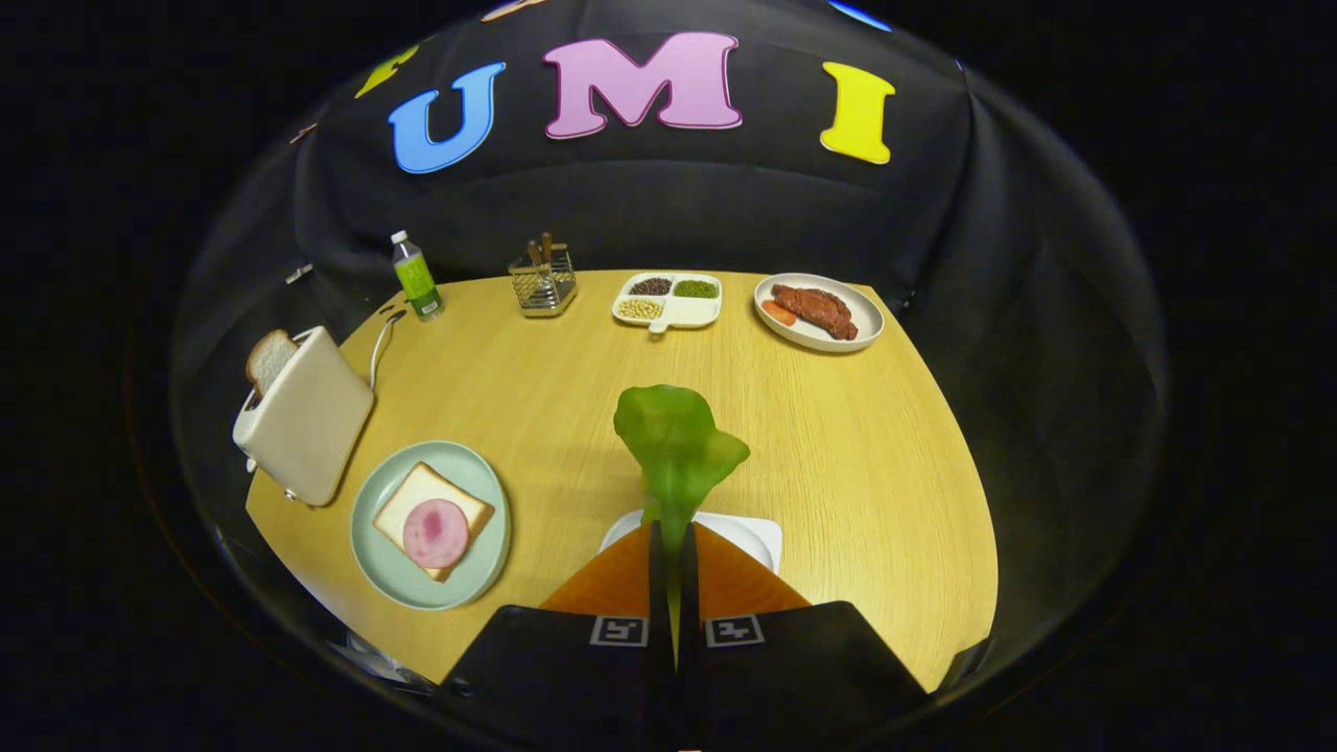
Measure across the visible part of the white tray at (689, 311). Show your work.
Real size ≈ 16.8 cm
Opposite edges: (612, 302), (721, 302)
Size in the image = 721 − 612 = 109 px
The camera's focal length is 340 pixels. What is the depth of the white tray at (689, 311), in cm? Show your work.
Distance = focal length × real size / size in the image = 340 × 16.8 / 109 = 52.4 cm
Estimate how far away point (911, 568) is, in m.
0.216
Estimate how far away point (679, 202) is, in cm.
55.9
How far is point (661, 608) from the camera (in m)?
0.077
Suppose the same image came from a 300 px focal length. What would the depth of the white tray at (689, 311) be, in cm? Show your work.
Distance = focal length × real size / size in the image = 300 × 16.8 / 109 = 46.2 cm
